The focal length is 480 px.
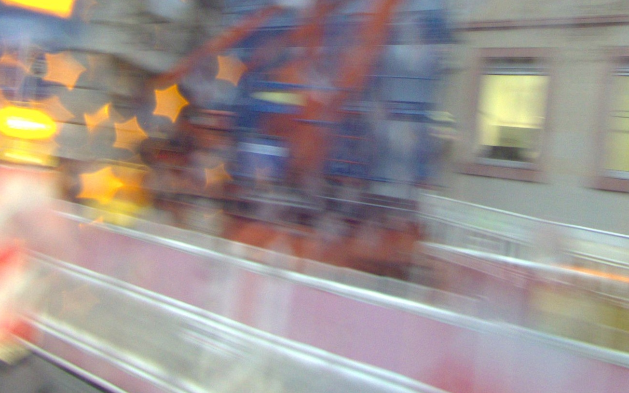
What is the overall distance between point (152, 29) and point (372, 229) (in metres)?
4.84

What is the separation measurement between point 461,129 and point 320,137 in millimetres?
4893

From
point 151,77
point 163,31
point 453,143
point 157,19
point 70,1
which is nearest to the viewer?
point 70,1

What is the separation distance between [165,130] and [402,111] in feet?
13.4

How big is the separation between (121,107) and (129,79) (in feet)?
1.45

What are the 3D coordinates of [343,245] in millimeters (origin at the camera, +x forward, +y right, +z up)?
(8459, 522, -832)

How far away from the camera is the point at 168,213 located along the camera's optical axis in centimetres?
541

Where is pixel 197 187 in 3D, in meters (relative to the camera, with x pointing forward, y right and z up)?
(5.34, -1.30, 0.10)

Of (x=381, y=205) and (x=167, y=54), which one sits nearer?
(x=167, y=54)

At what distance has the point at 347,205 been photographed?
34.4 feet

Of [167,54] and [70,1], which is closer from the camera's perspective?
[70,1]

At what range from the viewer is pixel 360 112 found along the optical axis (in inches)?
336

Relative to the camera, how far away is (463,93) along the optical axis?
9.06m

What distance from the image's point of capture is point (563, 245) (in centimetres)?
594

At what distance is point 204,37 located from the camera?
636 cm

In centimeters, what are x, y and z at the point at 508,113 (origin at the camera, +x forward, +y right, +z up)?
(1385, 575, 237)

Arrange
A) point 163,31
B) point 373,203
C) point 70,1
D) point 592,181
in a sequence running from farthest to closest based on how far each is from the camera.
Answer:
point 373,203 > point 592,181 > point 163,31 > point 70,1

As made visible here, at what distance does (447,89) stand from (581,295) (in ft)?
17.2

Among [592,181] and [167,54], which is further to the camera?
[592,181]

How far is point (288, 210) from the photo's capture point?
5601 millimetres

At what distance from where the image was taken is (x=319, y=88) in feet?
20.1

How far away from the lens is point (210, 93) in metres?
6.41

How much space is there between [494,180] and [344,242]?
3033 mm
